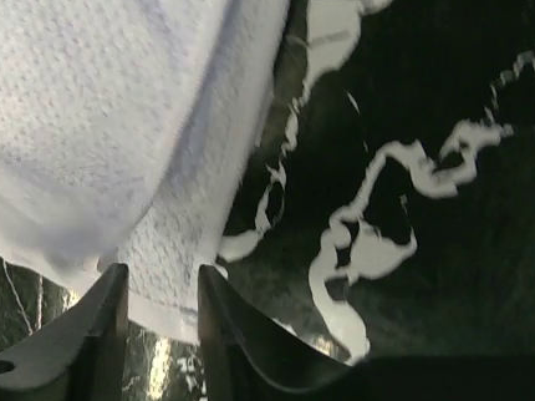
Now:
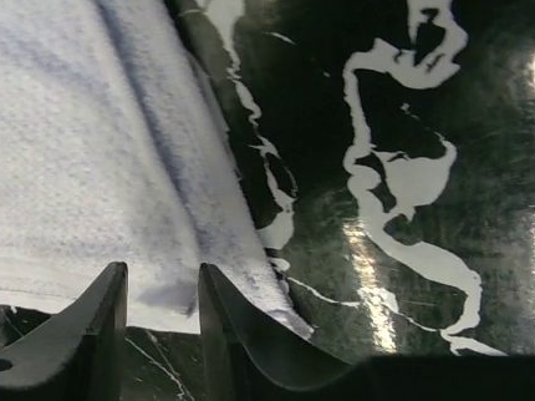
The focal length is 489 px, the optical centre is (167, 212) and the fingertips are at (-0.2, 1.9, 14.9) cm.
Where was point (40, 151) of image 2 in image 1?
[72, 70]
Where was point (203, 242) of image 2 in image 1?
[167, 224]
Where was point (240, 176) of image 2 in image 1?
[240, 185]
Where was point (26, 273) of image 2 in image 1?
out of view
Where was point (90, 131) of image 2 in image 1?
[139, 80]
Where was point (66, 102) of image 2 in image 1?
[137, 45]
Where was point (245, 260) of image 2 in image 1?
[194, 256]
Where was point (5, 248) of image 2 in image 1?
out of view
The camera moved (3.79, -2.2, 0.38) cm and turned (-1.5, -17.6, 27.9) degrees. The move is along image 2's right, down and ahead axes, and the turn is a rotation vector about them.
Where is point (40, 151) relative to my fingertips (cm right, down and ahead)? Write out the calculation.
Match in image 1: (72, 70)
Lens distortion: small
Corrected for the turn = (72, 70) rotated by (1.5, 17.6, -27.9) degrees = (161, 85)
Disparity in x = 161 - 40 = 121 px
Pixels from centre = 161 - 167 = -6 px
Depth = (focal length * move right - pixels from centre * move ahead) / disparity = (489 * 3.79 - (-6) * 0.38) / 121 = (1853.31 - (-2.28)) / 121 = 1855.59 / 121 = 15.3 cm
Right of the camera = (x - centre x) * depth / focal length = (40 - 167) * 15.3 / 489 = -4.0 cm
Down from the camera = (y - centre y) * depth / focal length = (151 - 212) * 15.3 / 489 = -1.9 cm
From the fingertips = (right, down, depth) - fingertips = (-4.0, -1.9, 15.3) - (-0.2, 1.9, 14.9) = (-3.8, -3.8, 0.4) cm
If I closed now, would that point be between the fingertips? no
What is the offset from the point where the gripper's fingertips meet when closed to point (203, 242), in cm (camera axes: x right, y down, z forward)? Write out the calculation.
Match in image 1: (167, 224)
Lens distortion: small
Corrected for the turn = (167, 224) rotated by (1.5, 17.6, -27.9) degrees = (319, 173)
Disparity in x = 319 - 203 = 116 px
Pixels from centre = 319 - 167 = 152 px
Depth = (focal length * move right - pixels from centre * move ahead) / disparity = (489 * 3.79 - 152 * 0.38) / 116 = (1853.31 - 57.76) / 116 = 1795.55 / 116 = 15.5 cm
Right of the camera = (x - centre x) * depth / focal length = (203 - 167) * 15.5 / 489 = 1.1 cm
Down from the camera = (y - centre y) * depth / focal length = (242 - 212) * 15.5 / 489 = 1.0 cm
From the fingertips = (right, down, depth) - fingertips = (1.1, 1.0, 15.5) - (-0.2, 1.9, 14.9) = (1.3, -0.9, 0.6) cm
If I closed now, would that point be between the fingertips? maybe
